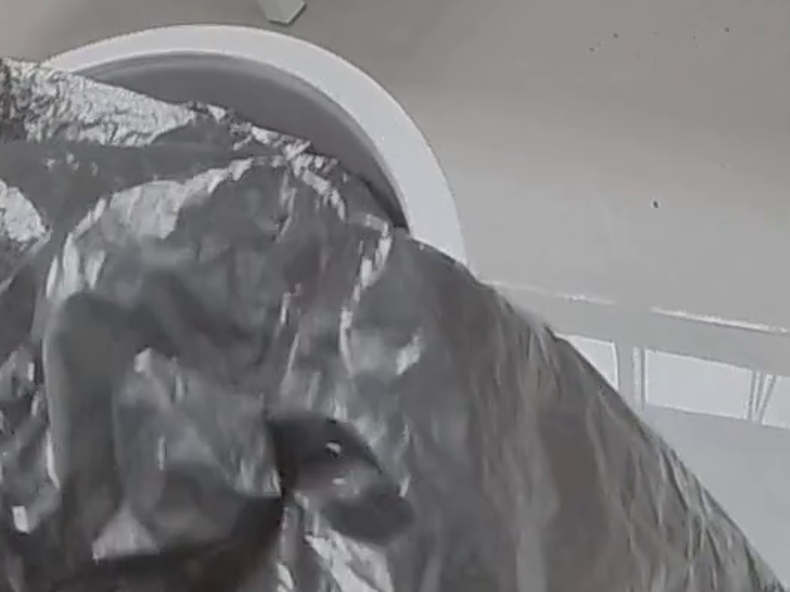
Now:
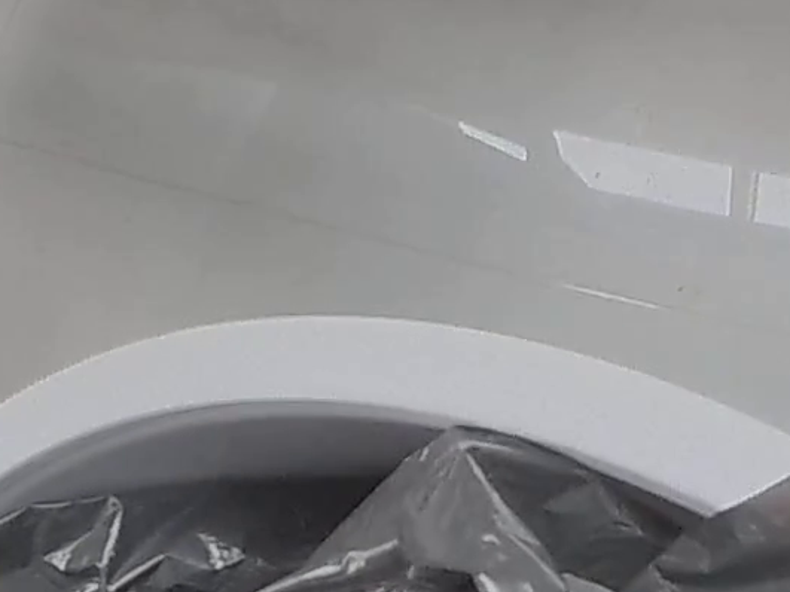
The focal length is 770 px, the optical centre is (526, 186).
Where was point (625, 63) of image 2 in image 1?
[412, 118]
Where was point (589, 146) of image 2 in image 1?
hidden
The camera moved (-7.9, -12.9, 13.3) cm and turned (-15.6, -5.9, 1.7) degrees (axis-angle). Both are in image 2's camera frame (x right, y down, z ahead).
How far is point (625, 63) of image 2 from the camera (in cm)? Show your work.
Match in image 1: (412, 118)
Lens distortion: small
Without the rotation = (412, 118) rotated by (15.6, 5.9, -1.7) degrees = (483, -100)
Disparity in y = -100 − 63 = -163 px
Pixels from centre = -100 − 186 = -286 px
Depth = (focal length × move down − pixels from centre × move ahead) / disparity = (770 × (-12.9) − (-286) × 13.3) / (-163) = (-9933 − (-3803.8)) / (-163) = -6129.2 / (-163) = 37.6 cm
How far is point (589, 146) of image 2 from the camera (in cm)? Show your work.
Match in image 1: hidden, so can't triangulate
Depth by eye ≈ 36.9 cm
